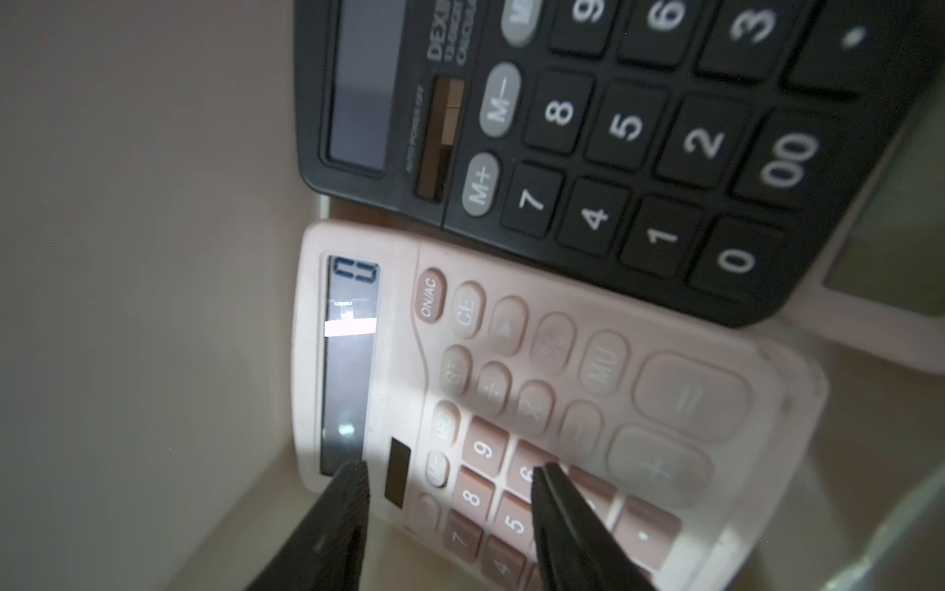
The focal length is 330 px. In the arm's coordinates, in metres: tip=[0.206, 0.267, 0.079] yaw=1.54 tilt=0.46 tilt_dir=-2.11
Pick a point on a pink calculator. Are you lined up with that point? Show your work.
Pink calculator: pixel (474, 368)
Where the gripper would land: (480, 443)
Error right in the image ≈ -0.003 m
Error up in the image ≈ 0.025 m
Image right, in the arm's axes = (cos(yaw), sin(yaw)) = (cos(1.54), sin(1.54)) = (0.031, 1.000)
Image up, in the arm's axes = (-sin(yaw), cos(yaw)) = (-1.000, 0.031)
Move = error right × image right + error up × image up = -0.003 × (0.031, 1.000) + 0.025 × (-1.000, 0.031) = (-0.025, -0.002) m
Target = tip + move = (0.206, 0.267) + (-0.025, -0.002) = (0.181, 0.265) m
Length of the move = √((-0.025)² + (-0.002)²) = 0.025 m
Lined up (within 0.02 m)? 0.025 ≥ 0.02, so no
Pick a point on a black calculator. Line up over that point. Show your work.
Black calculator: pixel (654, 144)
Where the gripper would land: (480, 443)
Error right in the image ≈ 0.040 m
Error up in the image ≈ 0.085 m
Image right, in the arm's axes = (cos(yaw), sin(yaw)) = (cos(1.54), sin(1.54)) = (0.031, 1.000)
Image up, in the arm's axes = (-sin(yaw), cos(yaw)) = (-1.000, 0.031)
Move = error right × image right + error up × image up = 0.040 × (0.031, 1.000) + 0.085 × (-1.000, 0.031) = (-0.084, 0.043) m
Target = tip + move = (0.206, 0.267) + (-0.084, 0.043) = (0.122, 0.310) m
Length of the move = √((-0.084)² + 0.043²) = 0.094 m
Lined up already (within 0.02 m)? 0.094 ≥ 0.02, so no
